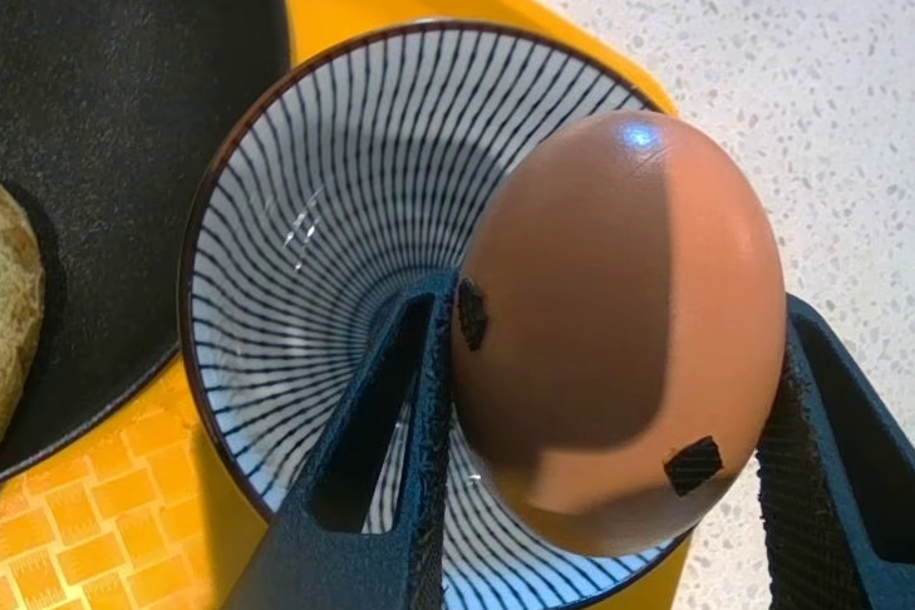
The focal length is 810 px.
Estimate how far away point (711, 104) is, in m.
0.260
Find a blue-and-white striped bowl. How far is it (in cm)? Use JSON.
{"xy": [375, 148], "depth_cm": 17.3}
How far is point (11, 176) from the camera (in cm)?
16.8
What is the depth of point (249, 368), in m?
0.149
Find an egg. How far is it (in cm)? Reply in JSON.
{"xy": [620, 293], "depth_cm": 8.9}
